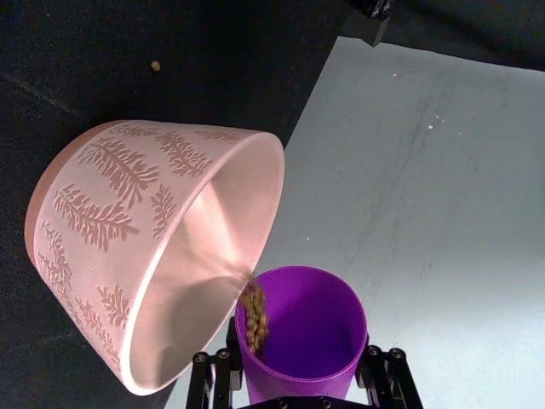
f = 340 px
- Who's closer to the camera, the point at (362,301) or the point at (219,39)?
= point at (219,39)
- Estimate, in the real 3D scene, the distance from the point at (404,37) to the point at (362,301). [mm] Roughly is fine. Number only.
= 531
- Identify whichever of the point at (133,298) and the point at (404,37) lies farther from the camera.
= point at (404,37)
